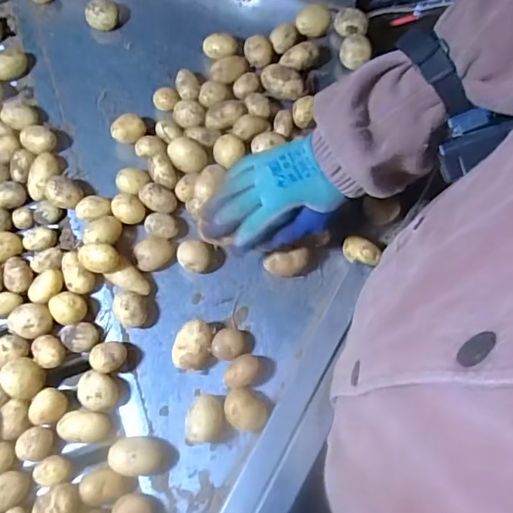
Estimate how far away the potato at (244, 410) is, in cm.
50.7
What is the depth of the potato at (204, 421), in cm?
50.5
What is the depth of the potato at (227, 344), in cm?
53.7
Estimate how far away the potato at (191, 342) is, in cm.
53.1
